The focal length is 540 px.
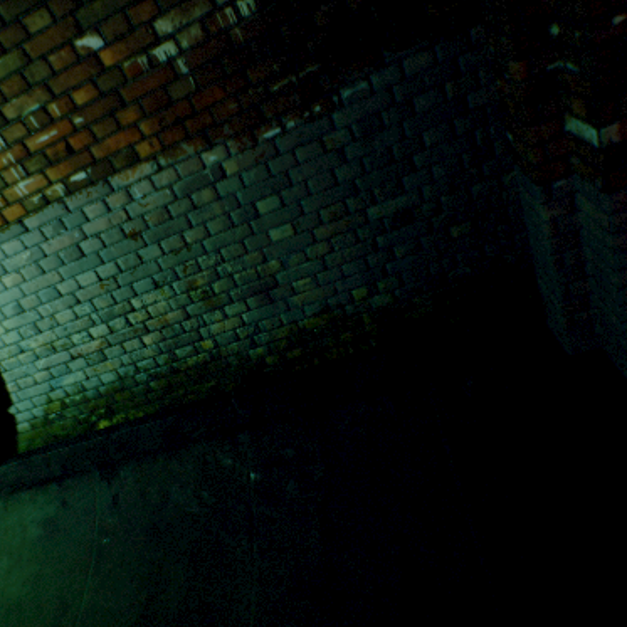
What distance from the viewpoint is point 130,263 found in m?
3.21

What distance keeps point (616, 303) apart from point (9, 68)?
3.11 meters

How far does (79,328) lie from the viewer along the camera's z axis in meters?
3.46

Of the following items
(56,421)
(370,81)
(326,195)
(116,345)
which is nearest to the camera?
(370,81)

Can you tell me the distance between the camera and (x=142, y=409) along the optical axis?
3.85 meters

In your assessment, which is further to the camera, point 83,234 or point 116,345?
point 116,345

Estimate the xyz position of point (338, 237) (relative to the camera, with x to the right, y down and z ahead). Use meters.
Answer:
(0.12, -0.44, 3.17)

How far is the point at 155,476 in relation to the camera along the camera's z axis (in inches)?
148

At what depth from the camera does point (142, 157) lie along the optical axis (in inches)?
113

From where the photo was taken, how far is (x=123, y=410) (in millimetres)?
3851

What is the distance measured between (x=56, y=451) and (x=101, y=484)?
467 millimetres

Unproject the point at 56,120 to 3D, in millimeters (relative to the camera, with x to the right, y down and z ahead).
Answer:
(-1370, -1029, 2718)

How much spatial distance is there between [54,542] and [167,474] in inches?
40.7

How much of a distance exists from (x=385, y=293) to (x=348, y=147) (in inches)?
36.3

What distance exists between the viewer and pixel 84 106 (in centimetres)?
269

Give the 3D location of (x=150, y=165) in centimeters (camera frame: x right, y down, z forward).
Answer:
(-91, -82, 289)

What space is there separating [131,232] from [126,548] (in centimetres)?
217

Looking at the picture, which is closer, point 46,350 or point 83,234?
point 83,234

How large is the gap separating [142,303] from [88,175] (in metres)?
0.86

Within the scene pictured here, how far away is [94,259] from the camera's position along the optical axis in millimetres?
3186

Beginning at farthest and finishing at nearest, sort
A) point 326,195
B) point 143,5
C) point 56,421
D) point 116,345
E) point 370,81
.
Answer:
point 56,421
point 116,345
point 326,195
point 370,81
point 143,5

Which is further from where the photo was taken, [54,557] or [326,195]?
[54,557]

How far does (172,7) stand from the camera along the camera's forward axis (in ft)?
8.10
